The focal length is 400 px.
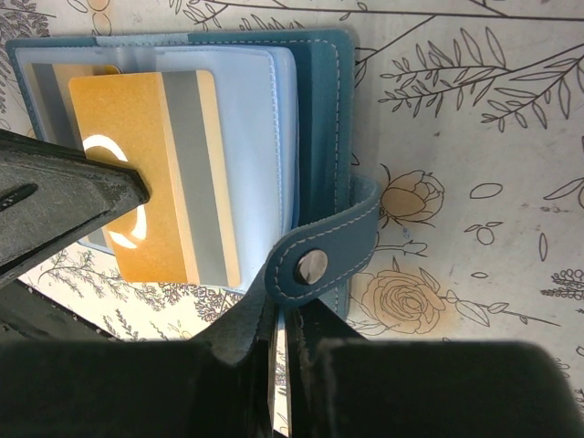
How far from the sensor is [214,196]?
0.140 m

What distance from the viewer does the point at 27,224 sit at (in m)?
0.142

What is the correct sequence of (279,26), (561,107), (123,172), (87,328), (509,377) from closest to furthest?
1. (509,377)
2. (561,107)
3. (279,26)
4. (123,172)
5. (87,328)

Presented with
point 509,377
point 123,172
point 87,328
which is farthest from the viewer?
point 87,328

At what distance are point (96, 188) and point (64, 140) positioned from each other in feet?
0.150

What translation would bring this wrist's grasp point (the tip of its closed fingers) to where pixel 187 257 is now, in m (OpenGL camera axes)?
(-0.039, 0.004, -0.010)

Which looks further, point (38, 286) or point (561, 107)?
point (38, 286)

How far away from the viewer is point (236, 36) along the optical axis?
123mm

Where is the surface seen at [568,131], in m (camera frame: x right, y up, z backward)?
(0.067, 0.021, -0.096)

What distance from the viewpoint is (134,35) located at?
0.464ft

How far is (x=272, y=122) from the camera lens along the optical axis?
11.3 centimetres

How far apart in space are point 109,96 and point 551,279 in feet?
0.495

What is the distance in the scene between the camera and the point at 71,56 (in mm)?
148

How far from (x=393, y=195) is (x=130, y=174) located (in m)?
0.095

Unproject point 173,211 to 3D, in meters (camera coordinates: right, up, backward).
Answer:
(-0.046, 0.003, -0.151)

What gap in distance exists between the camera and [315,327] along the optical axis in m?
0.086

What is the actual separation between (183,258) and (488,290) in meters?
0.112

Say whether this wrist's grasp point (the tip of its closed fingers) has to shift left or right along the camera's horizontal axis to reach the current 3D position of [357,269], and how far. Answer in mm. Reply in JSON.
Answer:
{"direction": "right", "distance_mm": 22}

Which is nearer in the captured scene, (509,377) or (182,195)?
(509,377)

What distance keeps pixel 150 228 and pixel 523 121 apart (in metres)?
0.133

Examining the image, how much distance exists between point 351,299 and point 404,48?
0.087 metres

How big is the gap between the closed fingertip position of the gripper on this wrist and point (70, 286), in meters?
0.176

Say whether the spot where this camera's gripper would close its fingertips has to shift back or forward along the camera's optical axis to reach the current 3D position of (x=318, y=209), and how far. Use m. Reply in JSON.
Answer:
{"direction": "back", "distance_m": 0.025}

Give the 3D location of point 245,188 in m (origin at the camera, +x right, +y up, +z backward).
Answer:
(-0.015, 0.010, -0.131)

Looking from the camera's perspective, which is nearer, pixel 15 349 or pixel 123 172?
pixel 15 349

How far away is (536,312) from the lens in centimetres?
11.8

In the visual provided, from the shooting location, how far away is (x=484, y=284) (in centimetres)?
12.2
